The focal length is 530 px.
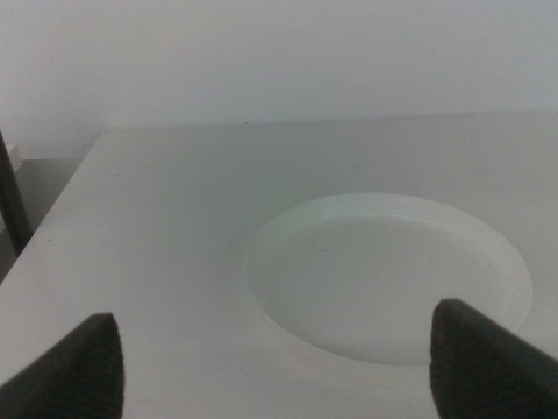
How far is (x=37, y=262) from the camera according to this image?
413mm

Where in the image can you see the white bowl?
[388, 277]

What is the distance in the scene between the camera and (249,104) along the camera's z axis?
625mm

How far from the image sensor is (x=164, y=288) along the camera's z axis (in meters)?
0.38

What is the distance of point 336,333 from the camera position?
333 mm

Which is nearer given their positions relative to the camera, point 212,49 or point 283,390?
point 283,390

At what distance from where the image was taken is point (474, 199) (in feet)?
1.56

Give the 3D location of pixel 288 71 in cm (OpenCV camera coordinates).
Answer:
(1.1, -15.8, 60.5)

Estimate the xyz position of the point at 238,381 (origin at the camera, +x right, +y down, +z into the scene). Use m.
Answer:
(-0.023, 0.098, 0.301)

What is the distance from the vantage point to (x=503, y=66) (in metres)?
0.60

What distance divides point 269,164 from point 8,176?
0.817 ft

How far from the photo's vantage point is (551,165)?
527mm

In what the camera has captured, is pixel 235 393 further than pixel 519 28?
No

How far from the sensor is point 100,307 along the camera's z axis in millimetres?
361

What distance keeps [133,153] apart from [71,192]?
99mm

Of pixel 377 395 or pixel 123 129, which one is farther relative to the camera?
pixel 123 129

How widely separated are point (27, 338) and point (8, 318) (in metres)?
0.03

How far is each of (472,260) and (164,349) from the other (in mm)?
230
